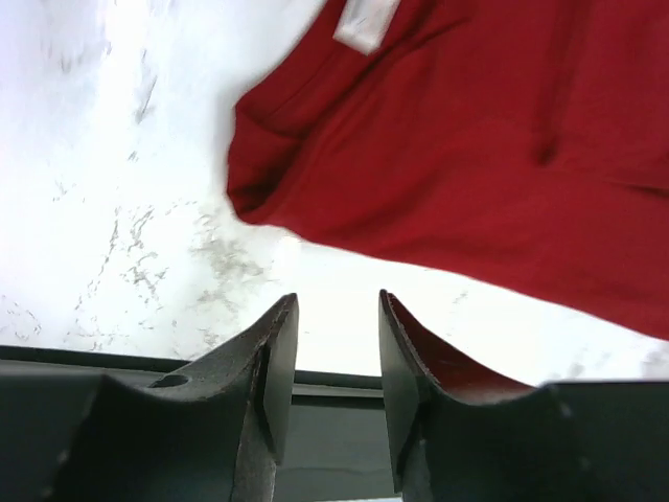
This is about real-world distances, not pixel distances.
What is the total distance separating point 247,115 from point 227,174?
31 millimetres

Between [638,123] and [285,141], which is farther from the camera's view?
[638,123]

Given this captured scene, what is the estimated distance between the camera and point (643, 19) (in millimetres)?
209

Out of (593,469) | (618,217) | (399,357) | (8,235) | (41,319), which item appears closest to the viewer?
(593,469)

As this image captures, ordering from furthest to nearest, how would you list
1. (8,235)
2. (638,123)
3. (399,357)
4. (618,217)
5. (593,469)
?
1. (618,217)
2. (638,123)
3. (8,235)
4. (399,357)
5. (593,469)

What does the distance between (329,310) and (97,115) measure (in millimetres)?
162

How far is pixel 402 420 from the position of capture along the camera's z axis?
3.43 inches

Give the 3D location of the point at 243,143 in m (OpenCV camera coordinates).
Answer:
(-0.045, -0.050, 0.188)

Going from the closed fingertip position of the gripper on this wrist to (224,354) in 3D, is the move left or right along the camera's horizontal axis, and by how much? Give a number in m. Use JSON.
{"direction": "left", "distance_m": 0.024}

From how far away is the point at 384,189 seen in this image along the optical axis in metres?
0.220

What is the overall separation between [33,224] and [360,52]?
0.558 ft

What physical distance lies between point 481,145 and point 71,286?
0.229m

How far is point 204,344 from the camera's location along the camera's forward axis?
25.0cm

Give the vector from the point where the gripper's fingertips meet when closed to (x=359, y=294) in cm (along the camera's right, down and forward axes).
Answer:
(1.4, 0.8, 11.2)

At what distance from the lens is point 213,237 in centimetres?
21.6

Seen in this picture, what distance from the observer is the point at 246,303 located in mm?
242

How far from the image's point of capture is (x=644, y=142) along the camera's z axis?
0.820 feet

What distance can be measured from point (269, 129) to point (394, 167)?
0.223 feet

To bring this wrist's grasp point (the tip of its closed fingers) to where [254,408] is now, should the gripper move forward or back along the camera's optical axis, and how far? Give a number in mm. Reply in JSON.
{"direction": "back", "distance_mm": 72}

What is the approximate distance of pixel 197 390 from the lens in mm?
66

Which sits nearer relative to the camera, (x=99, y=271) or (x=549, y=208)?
(x=99, y=271)

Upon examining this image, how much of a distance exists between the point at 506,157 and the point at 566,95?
4.4 centimetres

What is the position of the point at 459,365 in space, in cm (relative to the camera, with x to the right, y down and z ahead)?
(2.4, 2.3, 8.2)

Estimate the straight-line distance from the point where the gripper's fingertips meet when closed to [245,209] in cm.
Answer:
7.8

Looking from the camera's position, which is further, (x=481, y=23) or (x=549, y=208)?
(x=549, y=208)

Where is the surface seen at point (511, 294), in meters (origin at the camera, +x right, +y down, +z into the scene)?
(0.126, 0.031, 0.300)

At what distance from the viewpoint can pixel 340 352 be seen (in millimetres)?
283
